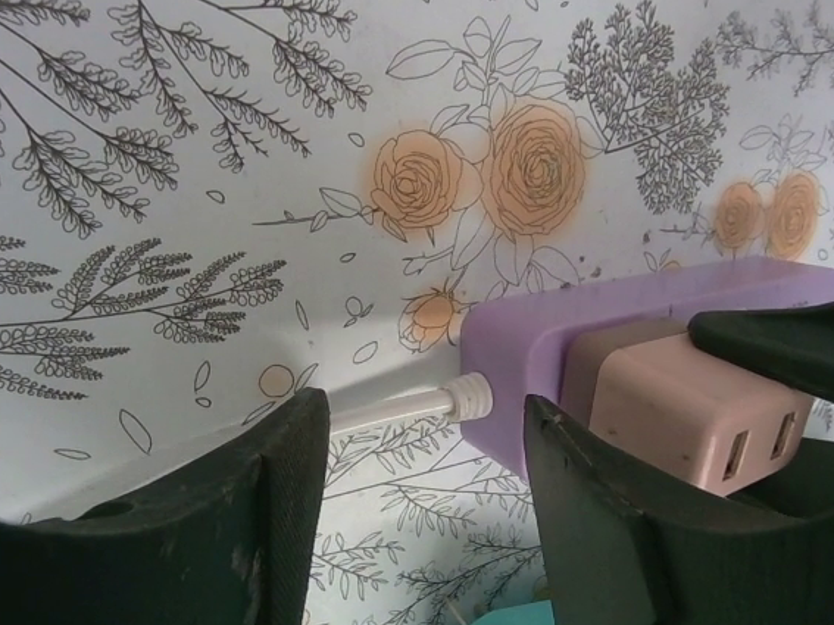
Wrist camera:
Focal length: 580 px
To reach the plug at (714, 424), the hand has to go right.
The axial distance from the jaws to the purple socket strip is 1.8 cm.
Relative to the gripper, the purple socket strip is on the right.
